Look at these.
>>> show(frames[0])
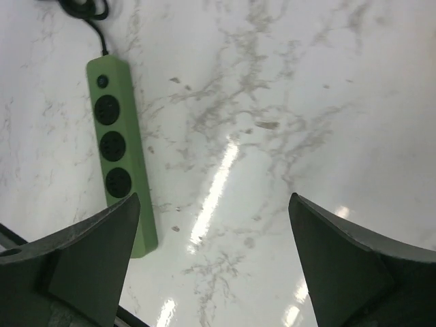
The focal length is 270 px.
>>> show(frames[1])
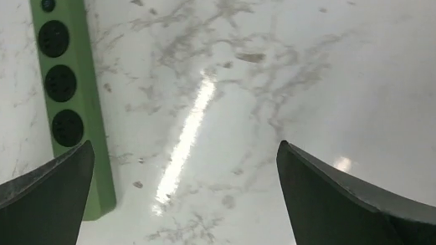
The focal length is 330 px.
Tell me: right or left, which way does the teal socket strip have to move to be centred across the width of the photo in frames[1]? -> right
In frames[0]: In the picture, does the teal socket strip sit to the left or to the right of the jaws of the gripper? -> left
